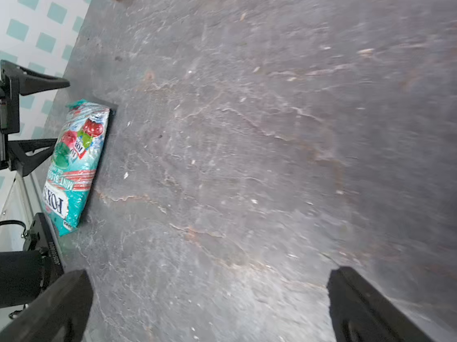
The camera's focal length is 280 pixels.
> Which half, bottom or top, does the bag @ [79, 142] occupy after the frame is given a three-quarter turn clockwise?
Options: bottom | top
bottom
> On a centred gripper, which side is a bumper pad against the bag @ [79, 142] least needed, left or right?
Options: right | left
right
